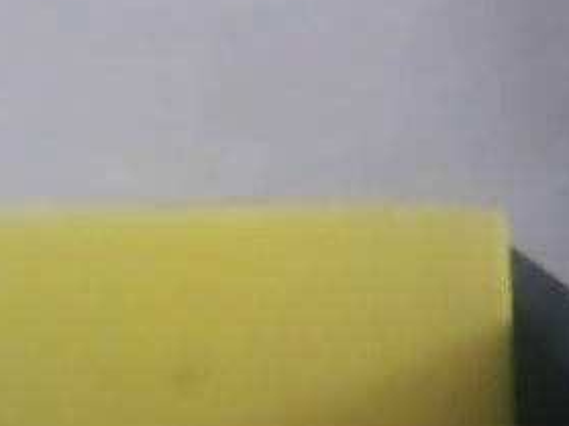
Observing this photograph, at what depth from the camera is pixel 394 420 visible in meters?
0.106

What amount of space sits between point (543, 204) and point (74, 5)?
11.8 centimetres

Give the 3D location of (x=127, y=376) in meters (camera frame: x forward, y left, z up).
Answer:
(0.103, 0.016, -0.016)

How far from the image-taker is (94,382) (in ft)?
0.335

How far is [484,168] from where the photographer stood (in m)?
0.236

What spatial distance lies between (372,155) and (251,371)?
0.136 metres

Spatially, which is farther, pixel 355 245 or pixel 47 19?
pixel 47 19

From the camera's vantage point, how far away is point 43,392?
10.1cm

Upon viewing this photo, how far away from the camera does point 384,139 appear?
0.235 m

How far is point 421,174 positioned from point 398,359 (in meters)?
0.131

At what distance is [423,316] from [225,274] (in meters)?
0.021

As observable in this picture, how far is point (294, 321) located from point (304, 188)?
0.419ft

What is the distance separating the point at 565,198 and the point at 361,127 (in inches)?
1.87

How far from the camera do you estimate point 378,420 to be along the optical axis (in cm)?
10.6

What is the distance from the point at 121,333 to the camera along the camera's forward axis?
103 mm

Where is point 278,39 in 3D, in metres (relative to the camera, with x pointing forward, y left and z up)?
(0.238, 0.001, 0.041)

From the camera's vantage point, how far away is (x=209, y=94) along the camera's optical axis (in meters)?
0.234

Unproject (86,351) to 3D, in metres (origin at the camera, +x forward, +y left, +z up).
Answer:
(0.102, 0.020, -0.014)

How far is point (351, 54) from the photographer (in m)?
0.238

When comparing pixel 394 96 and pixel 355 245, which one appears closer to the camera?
pixel 355 245
